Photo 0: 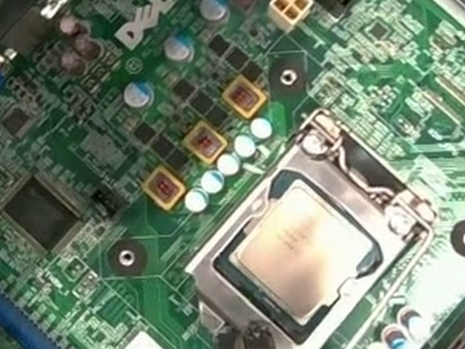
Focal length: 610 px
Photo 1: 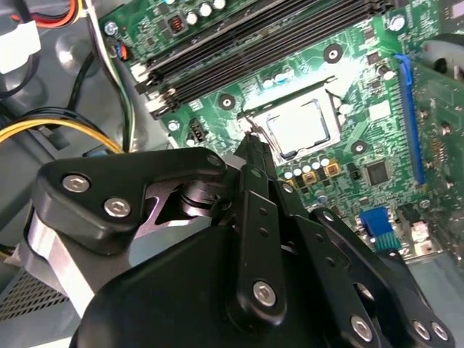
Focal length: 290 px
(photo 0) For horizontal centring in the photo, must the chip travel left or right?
right

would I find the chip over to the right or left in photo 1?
right

